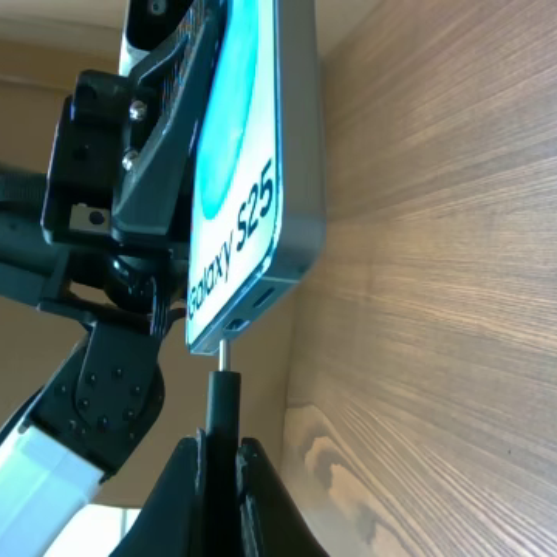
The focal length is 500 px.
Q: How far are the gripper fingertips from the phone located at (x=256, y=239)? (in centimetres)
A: Around 4.4 cm, I'd say.
